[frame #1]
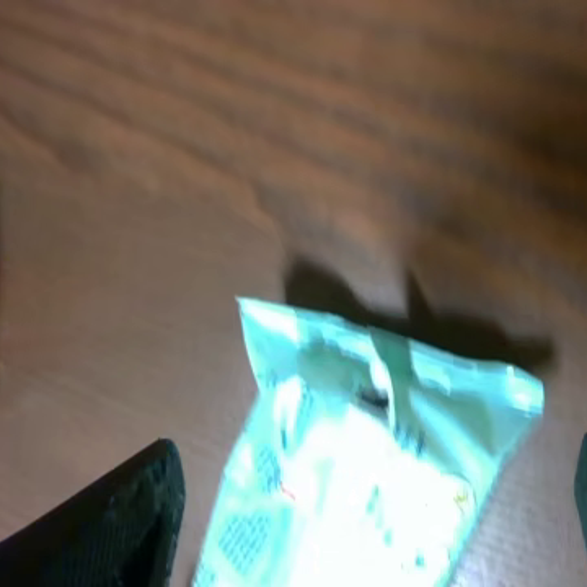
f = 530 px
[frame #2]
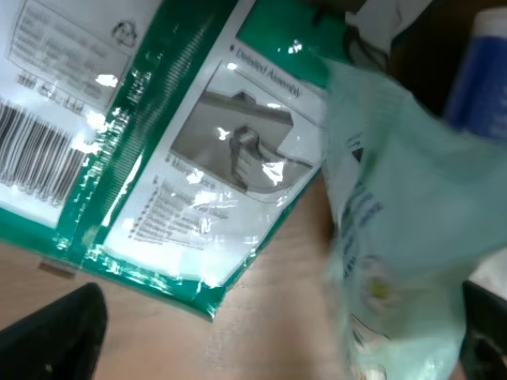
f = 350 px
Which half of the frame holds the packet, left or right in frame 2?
Left
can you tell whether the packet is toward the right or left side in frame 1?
Right
